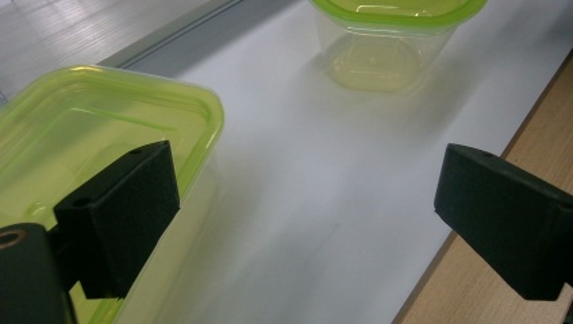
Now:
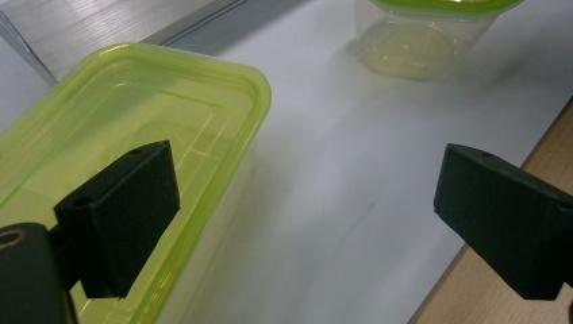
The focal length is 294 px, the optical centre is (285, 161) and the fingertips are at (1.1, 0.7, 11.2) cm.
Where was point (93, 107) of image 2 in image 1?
[44, 133]
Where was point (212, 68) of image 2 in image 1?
[168, 90]
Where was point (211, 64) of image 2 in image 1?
[167, 86]
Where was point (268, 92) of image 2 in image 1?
[221, 113]
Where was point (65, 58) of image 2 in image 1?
[20, 81]
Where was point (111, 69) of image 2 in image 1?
[62, 93]
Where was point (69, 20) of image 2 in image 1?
[28, 41]
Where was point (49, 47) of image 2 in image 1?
[5, 70]
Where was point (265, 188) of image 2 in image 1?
[228, 210]
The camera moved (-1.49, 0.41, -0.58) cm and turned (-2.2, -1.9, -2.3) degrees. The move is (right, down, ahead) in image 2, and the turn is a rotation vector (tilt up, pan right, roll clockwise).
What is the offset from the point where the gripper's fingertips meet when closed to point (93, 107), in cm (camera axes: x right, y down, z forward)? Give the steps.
In image 1: (44, 133)
Lens distortion: small
Corrected for the turn = (44, 133) rotated by (2.2, 1.9, 2.3) degrees = (60, 113)
Parallax in x = 60 - 93 = -33 px
Pixels from centre = 60 - 285 = -225 px
Depth = (focal length * move right - pixels from centre * move ahead) / parallax = (294 * (-1.49) - (-225) * (-0.58)) / (-33) = (-438.06 - 130.5) / (-33) = -568.56 / (-33) = 17.2 cm
Right of the camera = (x - centre x) * depth / focal length = (93 - 285) * 17.2 / 294 = -11.2 cm
Down from the camera = (y - centre y) * depth / focal length = (107 - 161) * 17.2 / 294 = -3.2 cm
From the fingertips = (right, down, depth) - fingertips = (-11.2, -3.2, 17.2) - (1.1, 0.7, 11.2) = (-12.3, -3.9, 6.0) cm
Between the fingers? no
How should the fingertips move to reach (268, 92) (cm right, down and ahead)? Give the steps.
In image 1: (221, 113)
Lens distortion: small
Corrected for the turn = (221, 113) rotated by (2.2, 1.9, 2.3) degrees = (233, 99)
Parallax in x = 233 - 268 = -35 px
Pixels from centre = 233 - 285 = -52 px
Depth = (focal length * move right - pixels from centre * move ahead) / parallax = (294 * (-1.49) - (-52) * (-0.58)) / (-35) = (-438.06 - 30.16) / (-35) = -468.22 / (-35) = 13.4 cm
Right of the camera = (x - centre x) * depth / focal length = (268 - 285) * 13.4 / 294 = -0.8 cm
Down from the camera = (y - centre y) * depth / focal length = (92 - 161) * 13.4 / 294 = -3.1 cm
From the fingertips = (right, down, depth) - fingertips = (-0.8, -3.1, 13.4) - (1.1, 0.7, 11.2) = (-1.9, -3.8, 2.2) cm
Between the fingers? no
